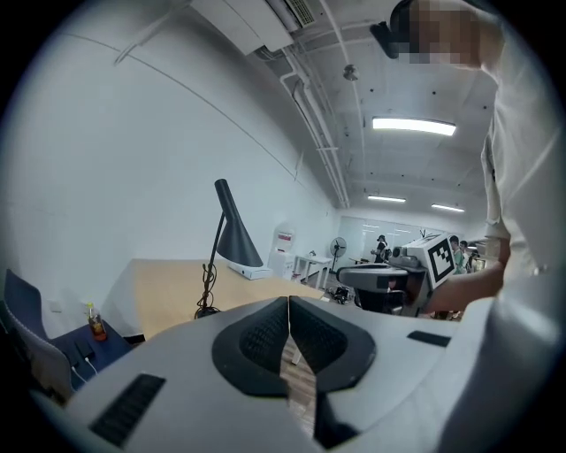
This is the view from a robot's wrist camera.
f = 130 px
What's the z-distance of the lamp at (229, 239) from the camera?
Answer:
About 1.2 feet
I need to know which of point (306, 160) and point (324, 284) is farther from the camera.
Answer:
Point (324, 284)
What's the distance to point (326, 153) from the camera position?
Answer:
About 7.5 feet
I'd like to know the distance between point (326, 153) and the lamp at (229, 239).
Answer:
About 8.6 feet
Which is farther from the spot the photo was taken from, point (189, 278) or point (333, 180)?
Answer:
Point (333, 180)
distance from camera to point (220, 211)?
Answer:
About 4.0 feet
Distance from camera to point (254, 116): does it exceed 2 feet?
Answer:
Yes
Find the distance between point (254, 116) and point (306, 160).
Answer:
About 5.1 feet
